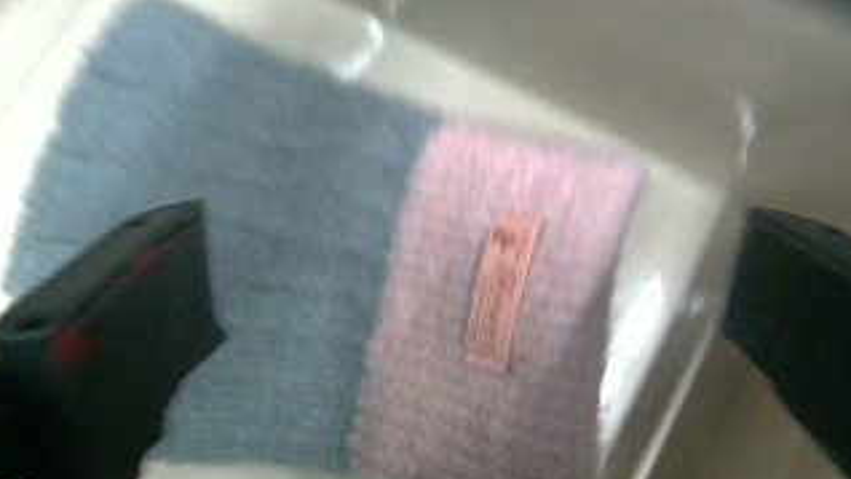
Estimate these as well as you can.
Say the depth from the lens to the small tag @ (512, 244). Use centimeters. 12.5 cm
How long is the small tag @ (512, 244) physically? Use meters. 0.033 m
